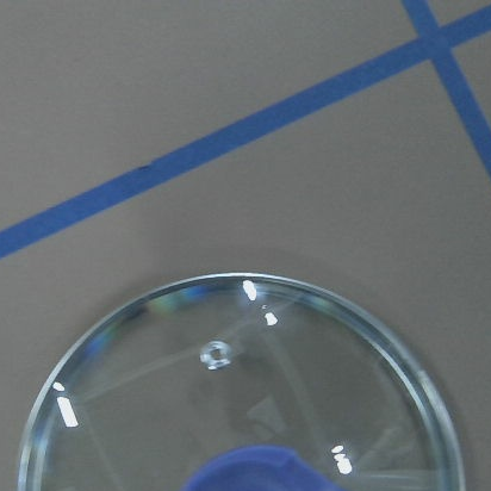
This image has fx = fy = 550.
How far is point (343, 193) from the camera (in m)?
0.231
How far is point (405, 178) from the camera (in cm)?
23.2
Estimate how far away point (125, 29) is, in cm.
22.9
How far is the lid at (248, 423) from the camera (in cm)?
22.6
